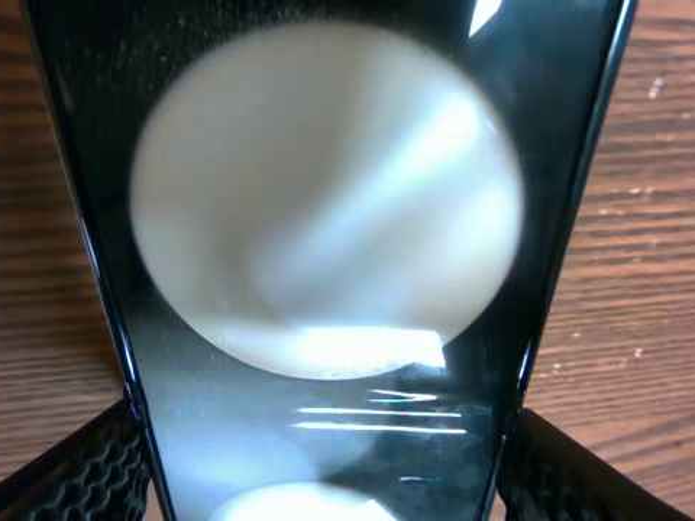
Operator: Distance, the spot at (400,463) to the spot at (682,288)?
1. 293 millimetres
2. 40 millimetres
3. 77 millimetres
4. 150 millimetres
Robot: 3
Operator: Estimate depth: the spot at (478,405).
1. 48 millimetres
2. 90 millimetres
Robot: 2
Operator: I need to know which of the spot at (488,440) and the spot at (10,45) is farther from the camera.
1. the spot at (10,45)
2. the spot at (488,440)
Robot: 2
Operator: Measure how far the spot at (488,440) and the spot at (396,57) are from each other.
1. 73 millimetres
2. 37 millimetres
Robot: 1
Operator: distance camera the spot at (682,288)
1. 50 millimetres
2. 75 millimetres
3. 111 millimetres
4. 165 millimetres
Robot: 3
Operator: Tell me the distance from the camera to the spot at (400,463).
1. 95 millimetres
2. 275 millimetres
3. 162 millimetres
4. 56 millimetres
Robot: 1
